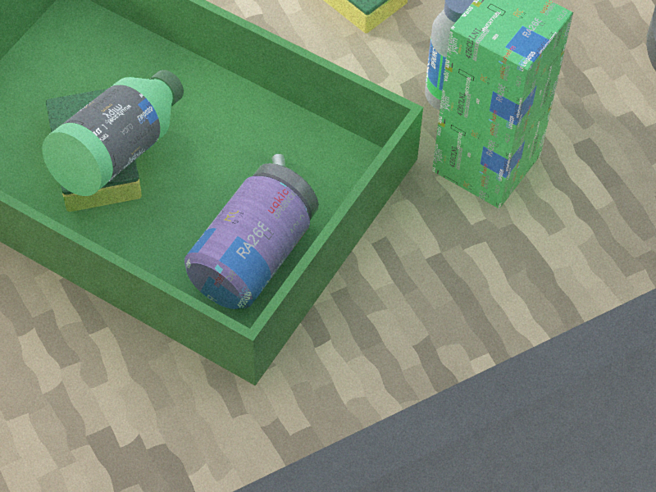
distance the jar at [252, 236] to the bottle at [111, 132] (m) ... 0.14
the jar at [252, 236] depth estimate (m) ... 1.23
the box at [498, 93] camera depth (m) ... 1.21
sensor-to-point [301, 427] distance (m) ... 1.21
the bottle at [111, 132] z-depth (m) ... 1.23
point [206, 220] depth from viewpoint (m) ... 1.31
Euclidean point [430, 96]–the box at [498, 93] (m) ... 0.17
